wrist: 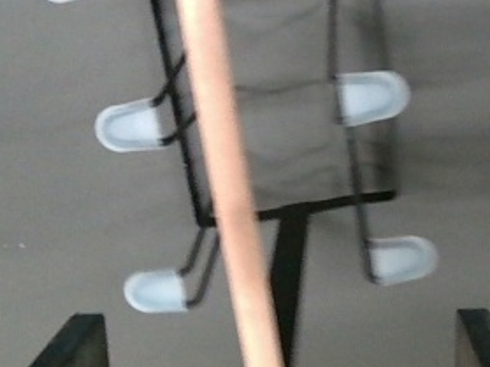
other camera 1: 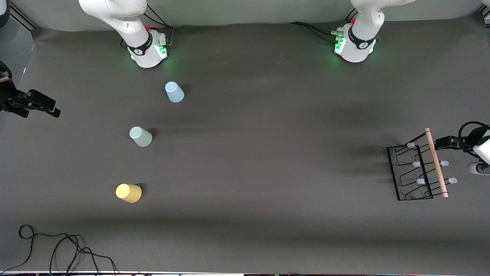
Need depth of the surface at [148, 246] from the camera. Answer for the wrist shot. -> Its depth is about 18.9 inches.
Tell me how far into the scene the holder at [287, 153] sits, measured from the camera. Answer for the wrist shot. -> Maybe 17.3 inches.
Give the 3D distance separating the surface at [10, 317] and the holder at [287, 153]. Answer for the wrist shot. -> Roughly 9.2 inches.
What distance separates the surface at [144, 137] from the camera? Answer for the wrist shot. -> About 10.9 inches from the camera.
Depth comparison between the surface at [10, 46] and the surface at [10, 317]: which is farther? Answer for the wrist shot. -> The surface at [10, 317], it's more distant.
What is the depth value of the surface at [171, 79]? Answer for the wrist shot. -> Estimated at 16.1 inches.
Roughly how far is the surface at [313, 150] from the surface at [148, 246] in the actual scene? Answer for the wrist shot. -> About 5.2 inches, straight-line.
